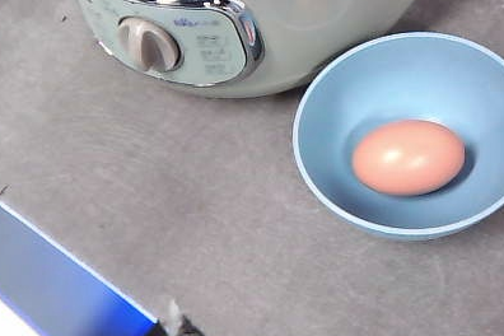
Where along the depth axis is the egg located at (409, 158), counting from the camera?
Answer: 12.6 in
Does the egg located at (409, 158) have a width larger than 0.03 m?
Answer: Yes
